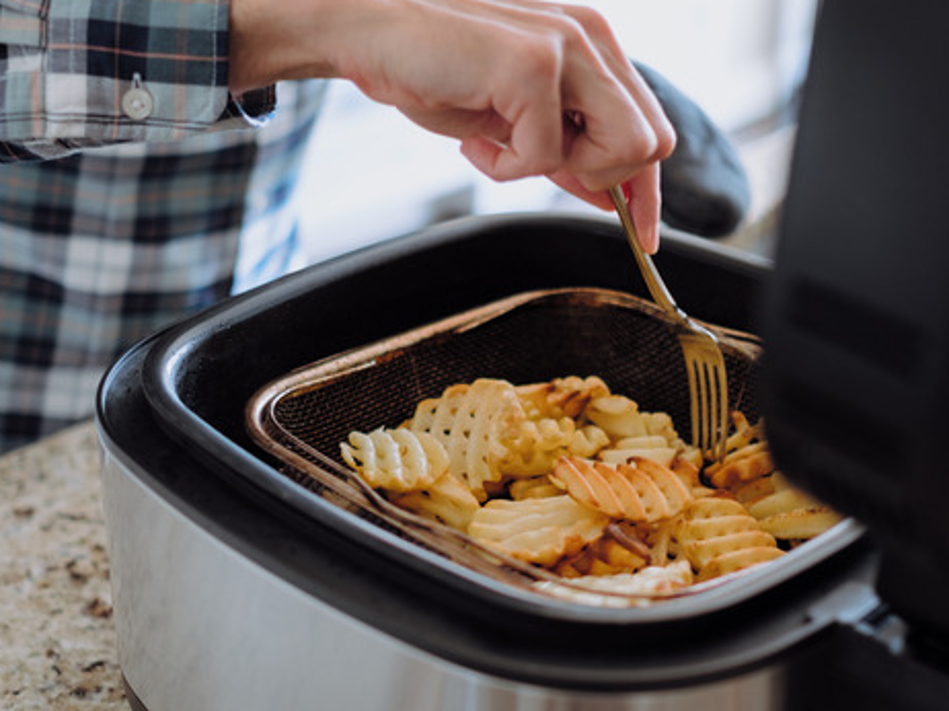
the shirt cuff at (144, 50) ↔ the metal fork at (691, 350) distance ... 25 centimeters.
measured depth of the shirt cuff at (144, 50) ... 84 centimeters.
